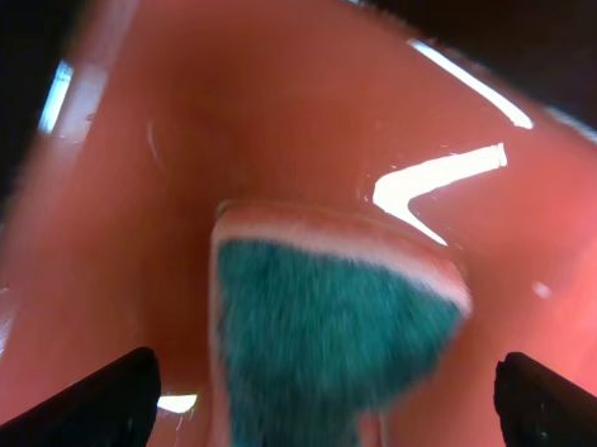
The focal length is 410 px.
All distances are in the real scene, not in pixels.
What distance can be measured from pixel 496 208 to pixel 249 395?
0.231ft

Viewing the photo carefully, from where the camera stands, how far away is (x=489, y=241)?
0.098m

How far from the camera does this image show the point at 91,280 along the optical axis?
3.91 inches

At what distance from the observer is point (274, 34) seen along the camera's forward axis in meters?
0.089

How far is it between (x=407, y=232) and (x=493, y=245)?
0.073 ft

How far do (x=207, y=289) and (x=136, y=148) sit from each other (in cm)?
3.6

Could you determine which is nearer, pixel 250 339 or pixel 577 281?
pixel 250 339

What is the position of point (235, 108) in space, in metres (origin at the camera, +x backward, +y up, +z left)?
(-0.092, 0.025, 0.014)

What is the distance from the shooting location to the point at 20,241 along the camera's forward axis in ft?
0.319

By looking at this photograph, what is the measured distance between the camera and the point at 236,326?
8.0 cm

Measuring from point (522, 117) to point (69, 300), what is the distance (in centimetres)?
11.5

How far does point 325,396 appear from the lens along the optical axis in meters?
0.082

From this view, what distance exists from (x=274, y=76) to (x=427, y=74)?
34 mm

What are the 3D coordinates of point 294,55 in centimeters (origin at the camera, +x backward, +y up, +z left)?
(-9.0, 3.7, 0.1)

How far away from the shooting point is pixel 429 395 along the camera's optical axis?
10.5 cm

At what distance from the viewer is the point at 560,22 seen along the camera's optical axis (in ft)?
0.213

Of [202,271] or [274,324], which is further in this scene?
[202,271]

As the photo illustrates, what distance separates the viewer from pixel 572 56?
7.1 cm

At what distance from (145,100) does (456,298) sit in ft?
0.261

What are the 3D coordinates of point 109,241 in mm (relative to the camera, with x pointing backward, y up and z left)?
(-98, -4, 43)
